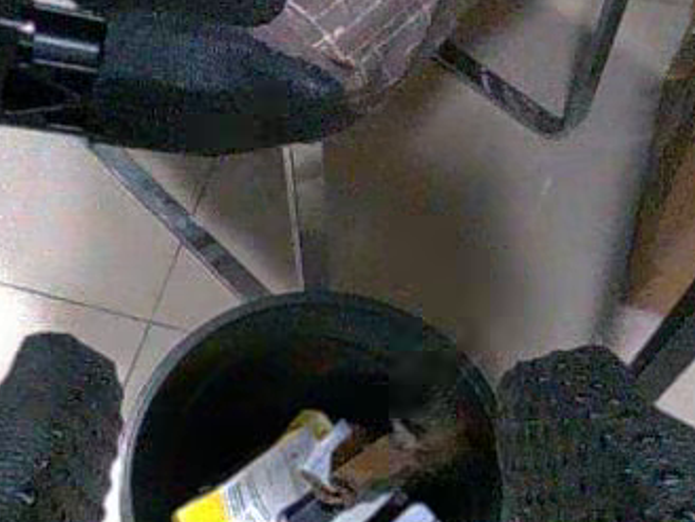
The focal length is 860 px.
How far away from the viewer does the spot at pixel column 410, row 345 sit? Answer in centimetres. 58.9 cm
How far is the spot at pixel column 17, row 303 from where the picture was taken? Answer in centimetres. 83.7 cm
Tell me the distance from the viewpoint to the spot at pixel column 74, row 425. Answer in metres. 0.078 m
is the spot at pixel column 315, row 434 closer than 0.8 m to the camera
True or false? true
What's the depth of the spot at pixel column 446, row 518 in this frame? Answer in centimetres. 62.5 cm
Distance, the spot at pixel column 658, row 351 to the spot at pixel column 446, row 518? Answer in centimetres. 19.4 cm
